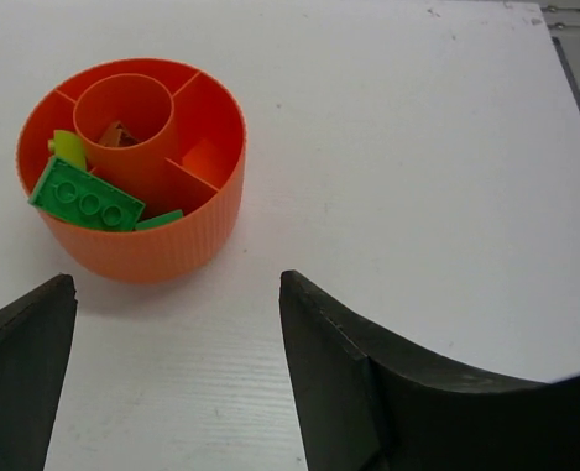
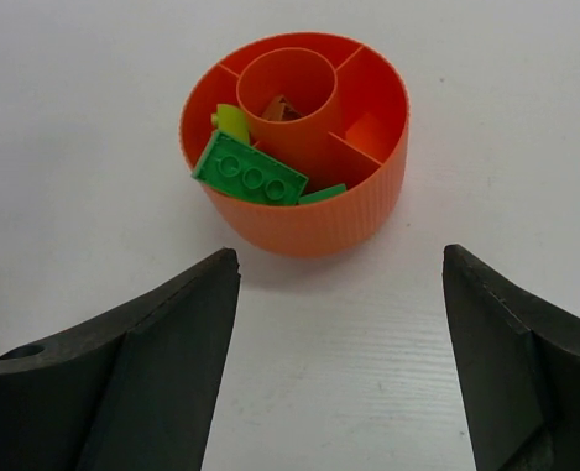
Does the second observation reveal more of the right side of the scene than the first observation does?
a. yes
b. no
b. no
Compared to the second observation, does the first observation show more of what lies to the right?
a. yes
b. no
a. yes
